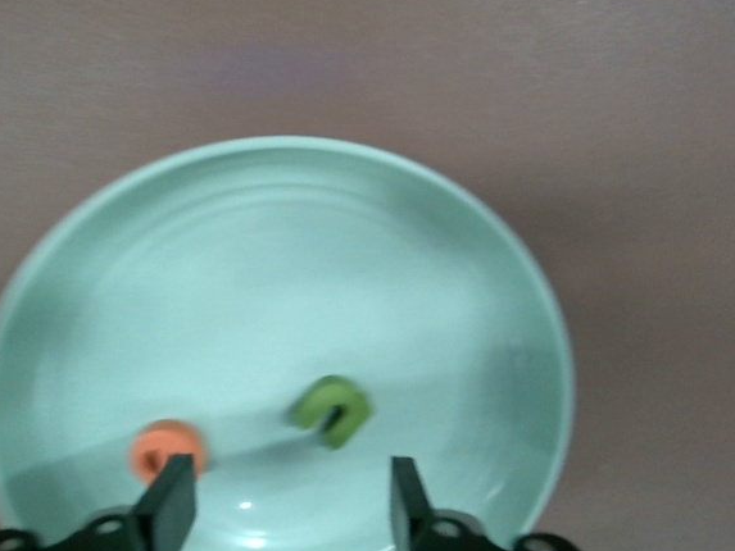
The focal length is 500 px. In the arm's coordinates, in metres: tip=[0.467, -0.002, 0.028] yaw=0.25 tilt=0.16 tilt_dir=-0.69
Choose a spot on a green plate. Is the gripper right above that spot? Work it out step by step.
Green plate: at (275, 151)
Going straight down, the gripper lands at: (291, 435)
Error right in the image ≈ -0.002 m
Error up in the image ≈ 0.105 m
Image right, in the arm's axes = (cos(yaw), sin(yaw)) = (cos(0.25), sin(0.25)) = (0.969, 0.247)
Image up, in the arm's axes = (-sin(yaw), cos(yaw)) = (-0.247, 0.969)
Move = error right × image right + error up × image up = -0.002 × (0.969, 0.247) + 0.105 × (-0.247, 0.969) = (-0.028, 0.101) m
Target = tip + move = (0.467, -0.002) + (-0.028, 0.101) = (0.439, 0.099) m
Length of the move = √((-0.028)² + 0.101²) = 0.105 m
Lined up (within 0.02 m)? 0.105 ≥ 0.02, so no
